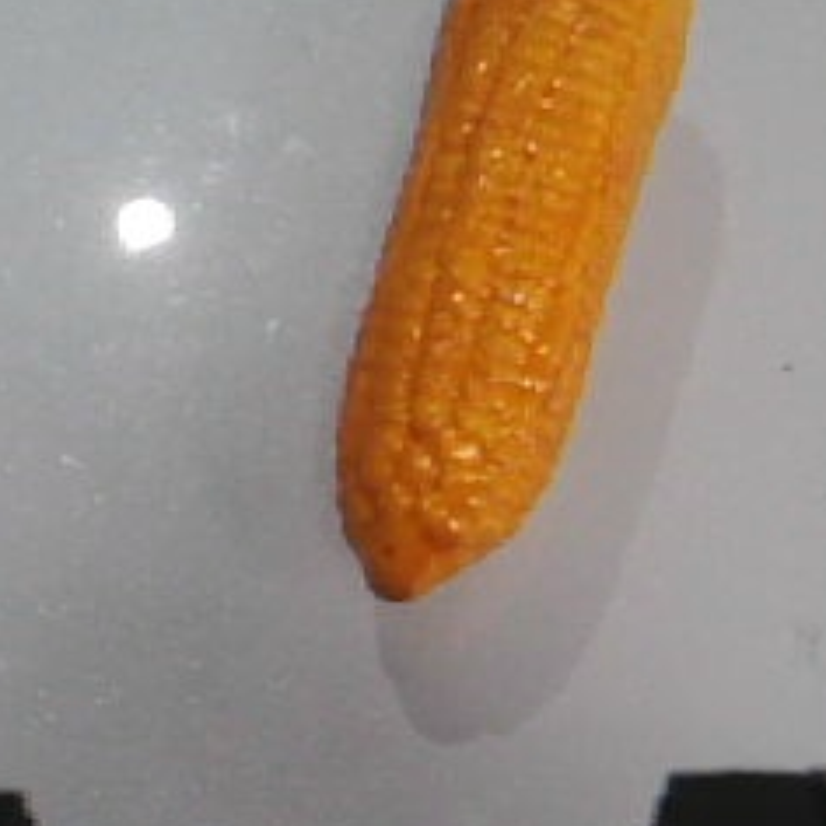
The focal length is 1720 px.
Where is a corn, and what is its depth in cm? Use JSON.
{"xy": [554, 71], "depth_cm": 29.4}
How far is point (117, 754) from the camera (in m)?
0.296
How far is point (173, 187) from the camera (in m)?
0.343
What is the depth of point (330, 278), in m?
0.332
